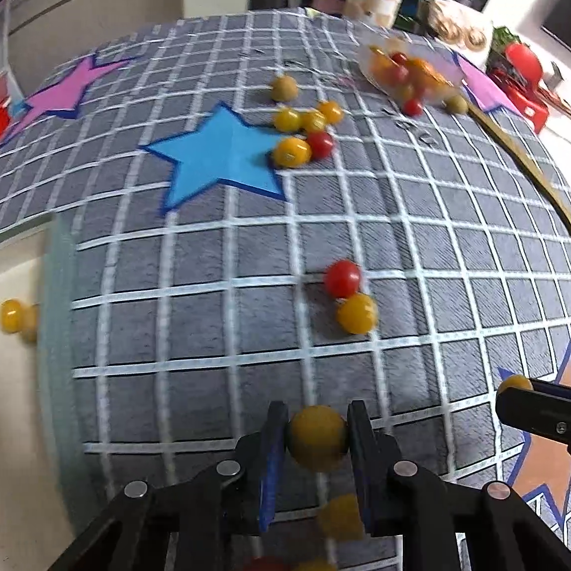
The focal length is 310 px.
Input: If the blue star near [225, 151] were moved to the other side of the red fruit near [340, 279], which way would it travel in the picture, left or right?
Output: right
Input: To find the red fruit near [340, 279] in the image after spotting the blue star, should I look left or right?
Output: right
